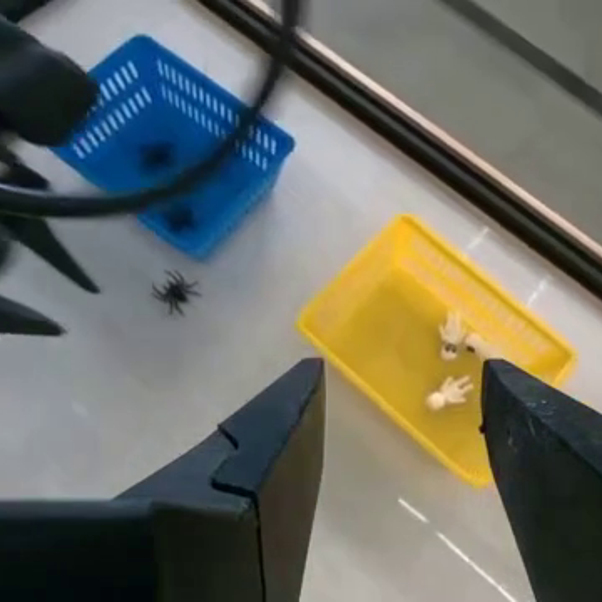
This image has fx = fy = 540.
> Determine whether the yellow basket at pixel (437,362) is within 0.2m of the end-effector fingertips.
no
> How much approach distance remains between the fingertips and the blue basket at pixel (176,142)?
The blue basket at pixel (176,142) is 354mm ahead.
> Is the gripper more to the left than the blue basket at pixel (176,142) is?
no
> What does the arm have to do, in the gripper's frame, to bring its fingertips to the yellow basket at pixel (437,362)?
Go 41mm to the right, 126mm down and 257mm forward.
